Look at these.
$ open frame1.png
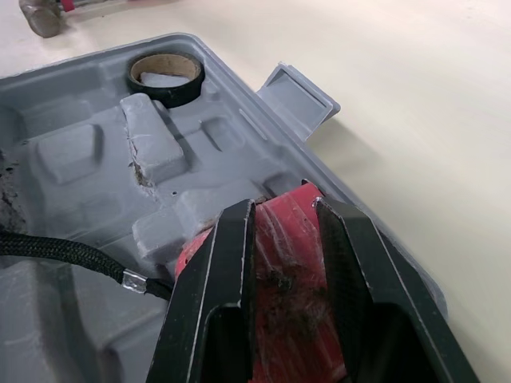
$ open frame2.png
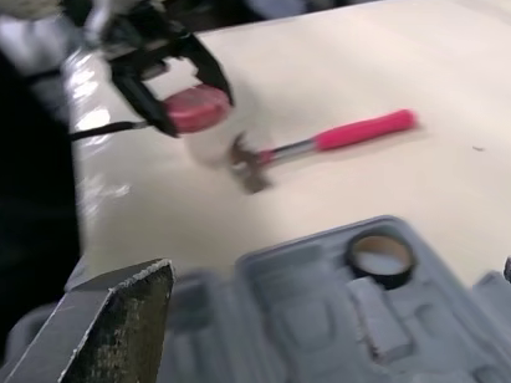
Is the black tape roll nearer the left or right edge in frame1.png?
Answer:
Left
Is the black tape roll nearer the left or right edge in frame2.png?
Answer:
Right
